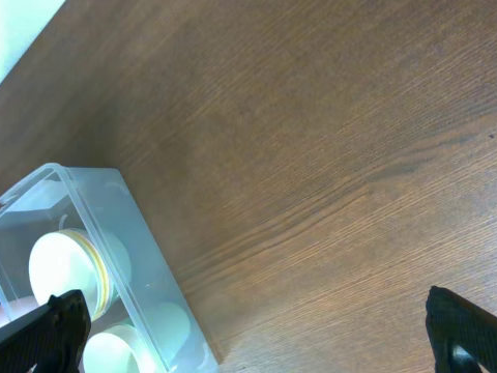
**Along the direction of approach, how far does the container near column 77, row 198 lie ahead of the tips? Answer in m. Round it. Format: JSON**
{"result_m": 0.24}

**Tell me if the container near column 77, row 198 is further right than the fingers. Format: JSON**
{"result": false}

